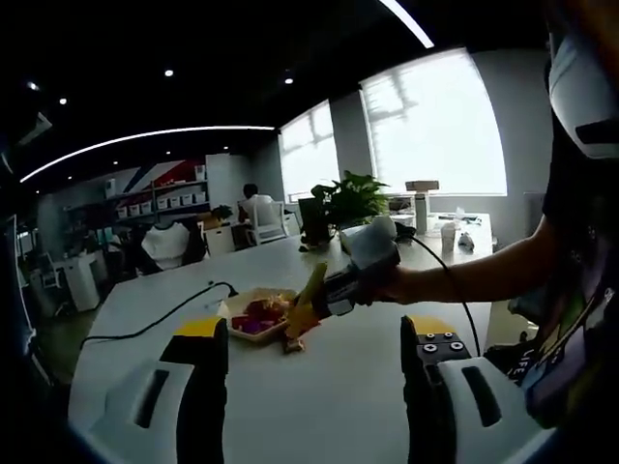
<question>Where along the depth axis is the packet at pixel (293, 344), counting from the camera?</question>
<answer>Maybe 0.315 m.</answer>
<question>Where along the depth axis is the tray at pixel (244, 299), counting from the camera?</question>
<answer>Maybe 0.485 m.</answer>
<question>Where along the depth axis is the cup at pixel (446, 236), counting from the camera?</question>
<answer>Maybe 0.689 m.</answer>
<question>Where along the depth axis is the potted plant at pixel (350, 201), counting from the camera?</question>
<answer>Maybe 0.886 m.</answer>
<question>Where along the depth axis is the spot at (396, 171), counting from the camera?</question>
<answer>Maybe 2.324 m.</answer>
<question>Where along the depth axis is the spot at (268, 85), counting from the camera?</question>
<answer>Maybe 2.589 m.</answer>
